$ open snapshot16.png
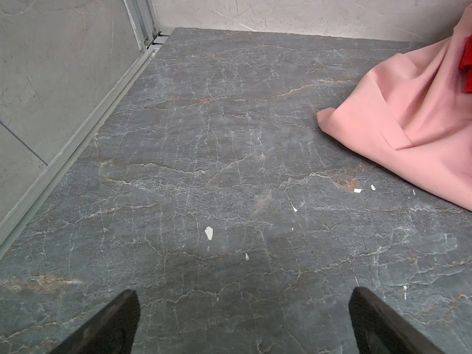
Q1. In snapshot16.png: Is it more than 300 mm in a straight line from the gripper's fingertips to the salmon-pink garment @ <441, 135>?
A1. no

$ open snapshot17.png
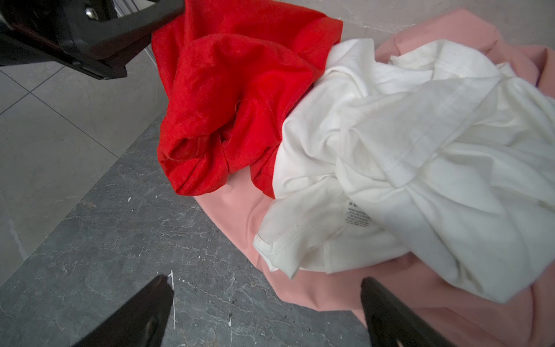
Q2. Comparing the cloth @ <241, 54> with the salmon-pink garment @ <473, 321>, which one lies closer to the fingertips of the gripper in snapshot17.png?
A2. the cloth

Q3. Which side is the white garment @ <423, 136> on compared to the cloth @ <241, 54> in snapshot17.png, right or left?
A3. right

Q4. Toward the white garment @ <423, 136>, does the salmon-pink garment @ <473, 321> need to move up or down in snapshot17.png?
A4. up

